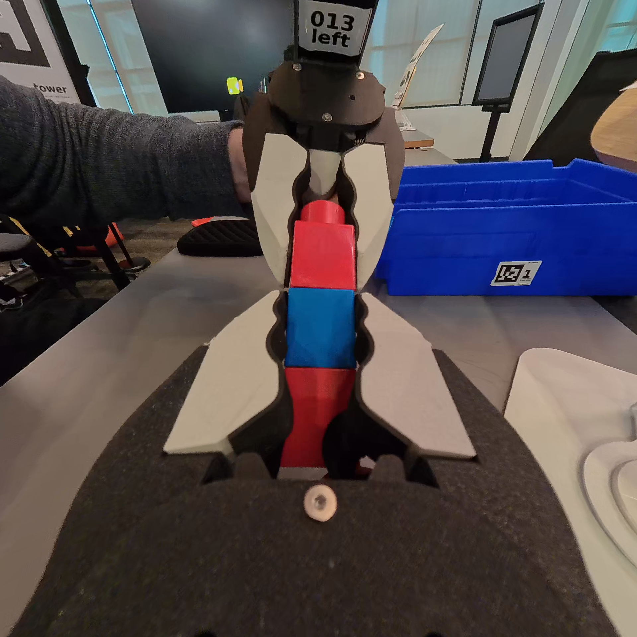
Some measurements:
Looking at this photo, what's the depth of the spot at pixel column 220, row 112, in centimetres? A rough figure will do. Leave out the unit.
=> 317
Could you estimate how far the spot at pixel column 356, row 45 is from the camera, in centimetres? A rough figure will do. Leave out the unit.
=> 16
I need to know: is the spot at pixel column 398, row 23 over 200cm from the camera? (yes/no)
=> yes
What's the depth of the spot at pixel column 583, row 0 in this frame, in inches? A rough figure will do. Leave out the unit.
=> 119
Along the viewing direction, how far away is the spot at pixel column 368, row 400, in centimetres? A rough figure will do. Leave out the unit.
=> 7
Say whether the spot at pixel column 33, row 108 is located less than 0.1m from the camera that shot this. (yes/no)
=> no
